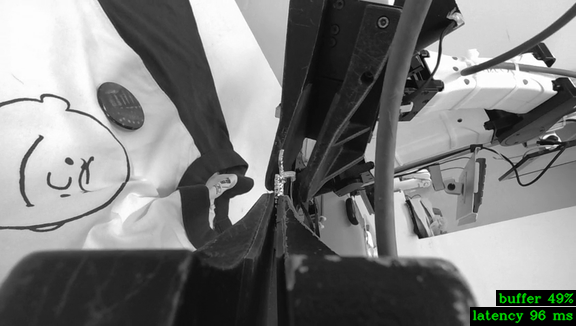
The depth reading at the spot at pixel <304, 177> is 16.5 cm.
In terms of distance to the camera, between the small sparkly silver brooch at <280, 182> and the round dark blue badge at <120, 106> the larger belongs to the round dark blue badge.
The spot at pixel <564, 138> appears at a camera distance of 64.4 cm.
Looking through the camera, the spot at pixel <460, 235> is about 245.7 cm away.
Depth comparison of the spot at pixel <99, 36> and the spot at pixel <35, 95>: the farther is the spot at pixel <99, 36>.
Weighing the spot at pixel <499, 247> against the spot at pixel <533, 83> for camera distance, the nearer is the spot at pixel <533, 83>.
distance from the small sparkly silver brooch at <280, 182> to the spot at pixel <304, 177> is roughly 1.7 cm
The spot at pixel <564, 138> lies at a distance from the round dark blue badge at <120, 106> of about 85.5 cm.
